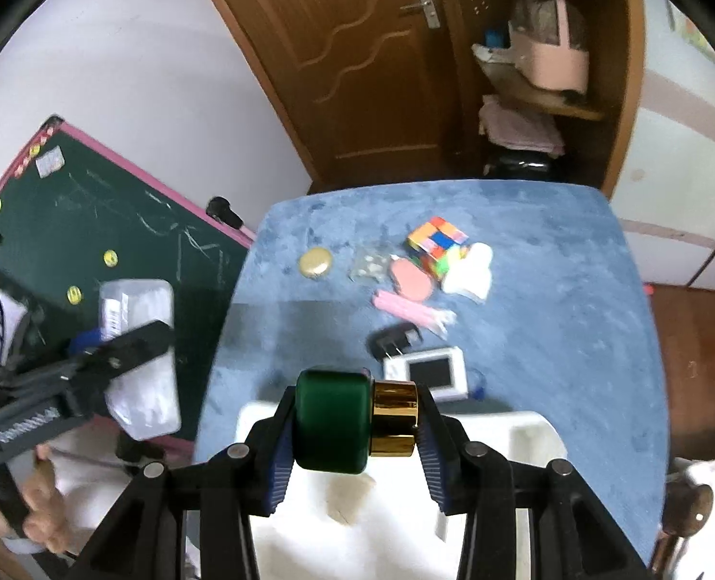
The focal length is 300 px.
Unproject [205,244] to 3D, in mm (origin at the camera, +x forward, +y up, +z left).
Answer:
(599, 109, 339)

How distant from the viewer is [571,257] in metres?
0.34

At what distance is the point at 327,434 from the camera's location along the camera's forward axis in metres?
0.09

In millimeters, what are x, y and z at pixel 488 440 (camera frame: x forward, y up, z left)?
(266, -159, -141)

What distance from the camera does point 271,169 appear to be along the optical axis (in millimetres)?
1237

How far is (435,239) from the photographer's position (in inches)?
14.21

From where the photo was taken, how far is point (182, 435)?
1.525 ft

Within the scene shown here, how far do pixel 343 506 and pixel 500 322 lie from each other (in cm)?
28.0

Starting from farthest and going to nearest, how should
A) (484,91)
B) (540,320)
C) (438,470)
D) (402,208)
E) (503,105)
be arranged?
(484,91)
(503,105)
(402,208)
(540,320)
(438,470)

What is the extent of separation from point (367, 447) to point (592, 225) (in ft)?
1.59

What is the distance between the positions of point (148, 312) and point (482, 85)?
132.1 centimetres

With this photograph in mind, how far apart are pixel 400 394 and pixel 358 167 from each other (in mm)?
1553

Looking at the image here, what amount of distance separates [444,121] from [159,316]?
4.519 ft

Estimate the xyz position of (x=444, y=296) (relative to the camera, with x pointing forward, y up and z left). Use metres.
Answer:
(0.374, -0.007, -0.112)

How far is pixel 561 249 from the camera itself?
354 millimetres

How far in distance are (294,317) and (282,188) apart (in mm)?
1083

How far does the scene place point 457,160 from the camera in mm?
1325

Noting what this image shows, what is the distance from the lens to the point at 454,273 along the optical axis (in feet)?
1.20

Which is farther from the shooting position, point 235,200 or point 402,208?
point 235,200

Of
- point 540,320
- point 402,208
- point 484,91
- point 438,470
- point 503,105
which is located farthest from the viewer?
point 484,91

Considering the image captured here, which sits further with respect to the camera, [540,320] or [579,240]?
[579,240]

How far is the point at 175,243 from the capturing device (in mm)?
542

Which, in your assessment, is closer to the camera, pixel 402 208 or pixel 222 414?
pixel 222 414
